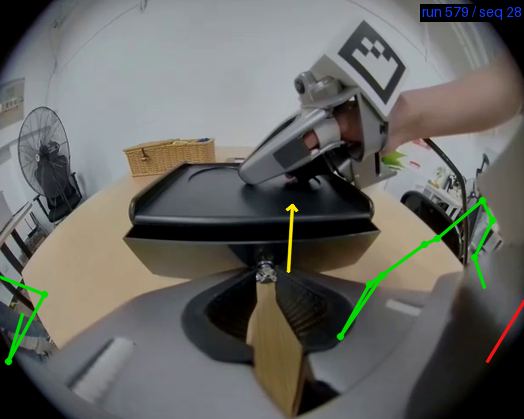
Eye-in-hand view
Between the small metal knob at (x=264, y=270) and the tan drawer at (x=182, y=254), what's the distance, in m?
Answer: ~0.081 m
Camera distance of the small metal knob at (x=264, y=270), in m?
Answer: ~0.109 m
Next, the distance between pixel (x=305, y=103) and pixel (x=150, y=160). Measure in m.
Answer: ~0.448 m
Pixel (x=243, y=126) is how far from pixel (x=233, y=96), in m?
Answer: ~0.198 m
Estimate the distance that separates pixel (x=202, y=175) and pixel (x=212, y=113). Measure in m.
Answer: ~0.778 m
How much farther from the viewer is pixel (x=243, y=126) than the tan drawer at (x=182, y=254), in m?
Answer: ~0.613 m
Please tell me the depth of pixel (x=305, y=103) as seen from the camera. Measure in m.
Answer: ~0.111 m
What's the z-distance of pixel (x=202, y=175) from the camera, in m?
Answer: ~0.164 m
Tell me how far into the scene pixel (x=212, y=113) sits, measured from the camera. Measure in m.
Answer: ~0.661 m
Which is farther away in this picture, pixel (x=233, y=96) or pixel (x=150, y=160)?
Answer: pixel (x=233, y=96)
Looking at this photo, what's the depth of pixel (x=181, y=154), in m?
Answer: ~0.328 m
